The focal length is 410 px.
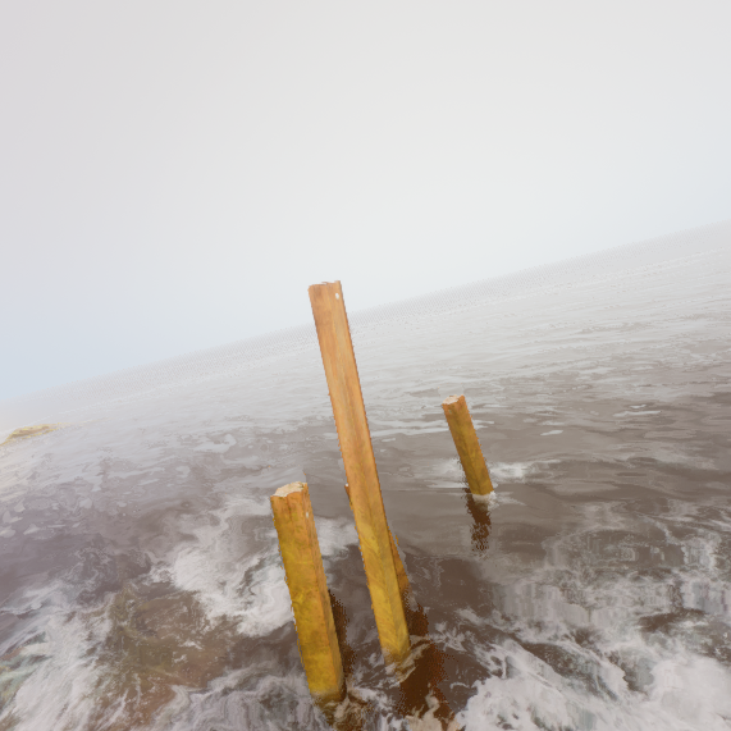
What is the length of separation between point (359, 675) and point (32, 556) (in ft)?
46.4

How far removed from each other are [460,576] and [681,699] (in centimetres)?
370

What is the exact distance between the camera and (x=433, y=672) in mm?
6352

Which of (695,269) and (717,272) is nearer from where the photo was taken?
(717,272)

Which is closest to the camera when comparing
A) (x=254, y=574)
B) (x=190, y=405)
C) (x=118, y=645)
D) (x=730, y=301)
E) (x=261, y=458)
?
(x=118, y=645)

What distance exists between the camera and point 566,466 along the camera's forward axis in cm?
1148

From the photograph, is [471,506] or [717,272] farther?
[717,272]

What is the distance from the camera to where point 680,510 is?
28.1 ft

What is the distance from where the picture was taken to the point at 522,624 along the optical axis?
680 cm

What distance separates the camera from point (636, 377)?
17.4m

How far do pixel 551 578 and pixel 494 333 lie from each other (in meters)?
35.4

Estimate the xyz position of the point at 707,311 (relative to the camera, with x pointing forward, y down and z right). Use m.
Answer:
(26.67, -3.51, 22.33)

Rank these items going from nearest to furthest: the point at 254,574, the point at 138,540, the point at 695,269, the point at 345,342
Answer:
1. the point at 345,342
2. the point at 254,574
3. the point at 138,540
4. the point at 695,269

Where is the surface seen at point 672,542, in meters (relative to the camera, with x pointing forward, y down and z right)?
(7.75, 3.32, 5.77)

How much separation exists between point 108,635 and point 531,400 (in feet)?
52.9

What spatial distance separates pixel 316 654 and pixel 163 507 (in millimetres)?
13064

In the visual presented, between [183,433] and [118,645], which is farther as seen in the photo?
[183,433]

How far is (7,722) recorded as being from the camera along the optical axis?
6724 millimetres

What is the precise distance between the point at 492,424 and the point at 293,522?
12.5m

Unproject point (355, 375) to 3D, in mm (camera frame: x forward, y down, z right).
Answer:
(5258, 133, -131)

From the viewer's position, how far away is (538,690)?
570 centimetres

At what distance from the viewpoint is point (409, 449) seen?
51.3 ft

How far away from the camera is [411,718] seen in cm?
575
